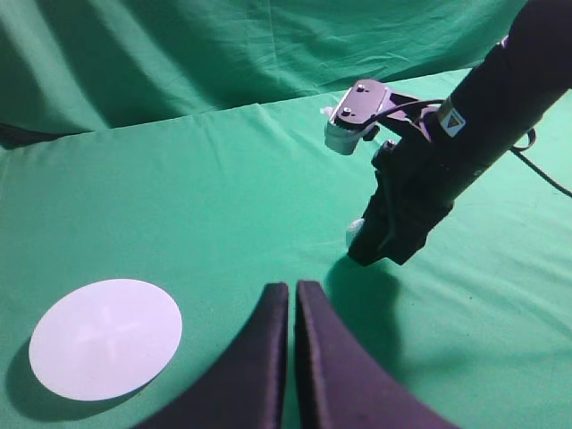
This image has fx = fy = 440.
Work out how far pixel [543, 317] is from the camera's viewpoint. I'd estimate 37.8 centimetres.
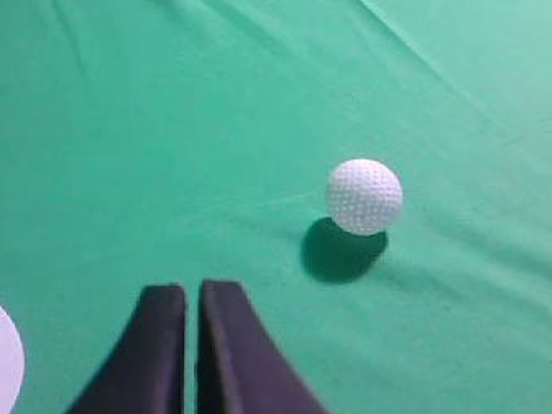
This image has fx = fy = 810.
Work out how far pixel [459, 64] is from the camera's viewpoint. I'd estimate 56.8 centimetres.
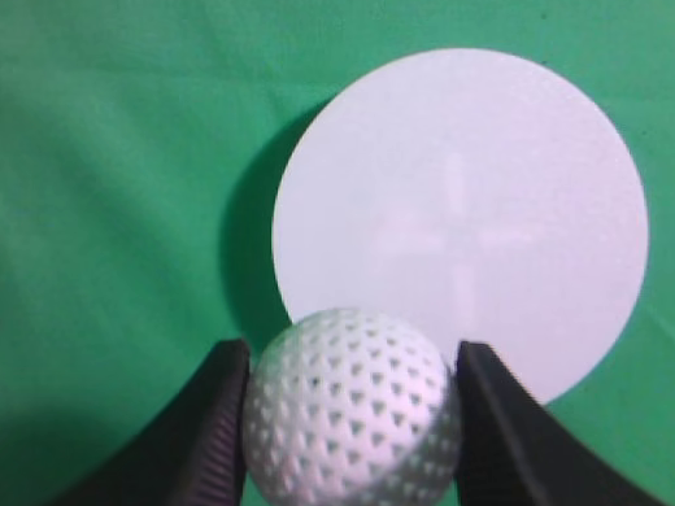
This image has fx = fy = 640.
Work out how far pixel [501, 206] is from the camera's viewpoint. I'd estimate 21.0 centimetres.
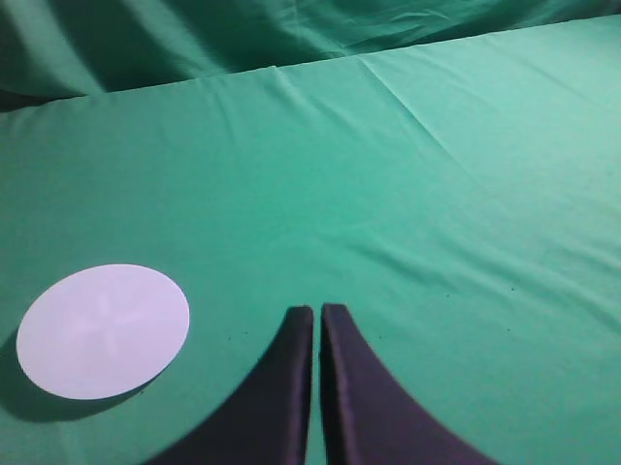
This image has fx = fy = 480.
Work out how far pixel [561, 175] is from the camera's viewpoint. I'd estimate 49.7 centimetres.
